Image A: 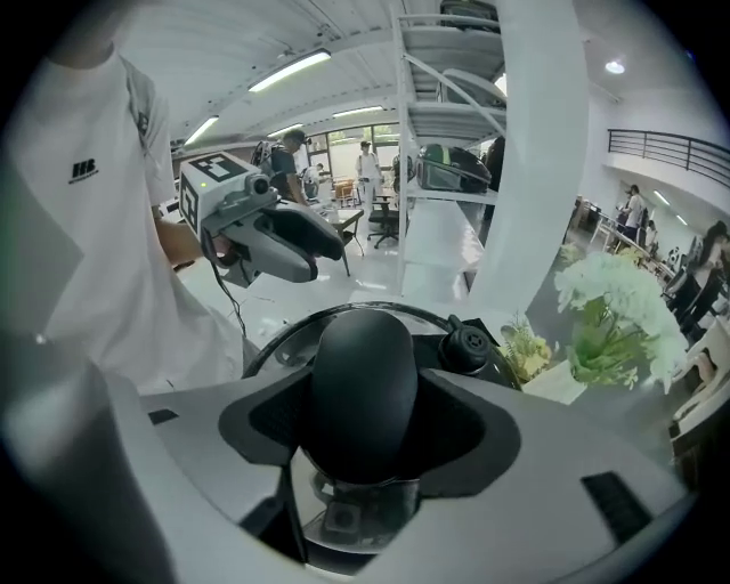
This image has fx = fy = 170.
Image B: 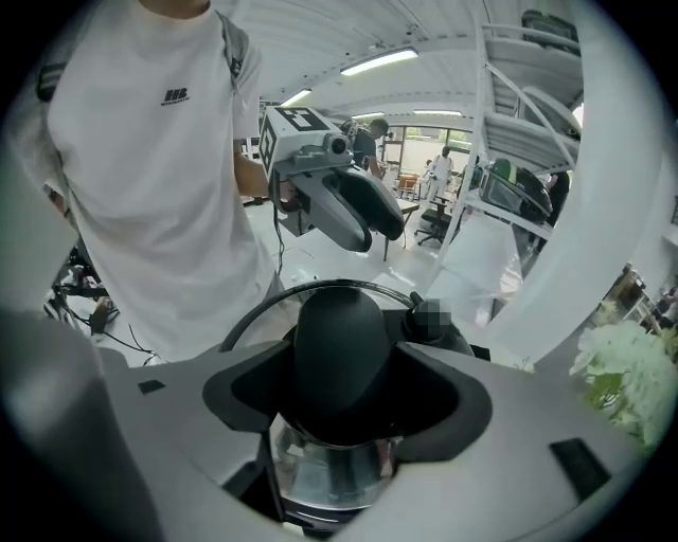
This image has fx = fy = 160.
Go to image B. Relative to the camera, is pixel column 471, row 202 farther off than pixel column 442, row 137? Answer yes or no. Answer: No
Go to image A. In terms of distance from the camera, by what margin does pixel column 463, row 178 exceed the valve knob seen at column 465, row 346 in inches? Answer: 23.8 inches
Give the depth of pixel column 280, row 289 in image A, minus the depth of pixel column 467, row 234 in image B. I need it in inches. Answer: 26.2 inches
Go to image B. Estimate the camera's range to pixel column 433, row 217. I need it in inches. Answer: 83.9 inches
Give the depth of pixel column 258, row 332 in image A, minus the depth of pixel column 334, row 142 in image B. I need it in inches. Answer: 51.5 inches
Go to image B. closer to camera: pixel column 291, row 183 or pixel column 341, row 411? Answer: Pixel column 341, row 411
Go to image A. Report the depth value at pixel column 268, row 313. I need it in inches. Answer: 65.0 inches
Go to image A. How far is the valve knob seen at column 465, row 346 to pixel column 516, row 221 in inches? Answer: 27.7 inches
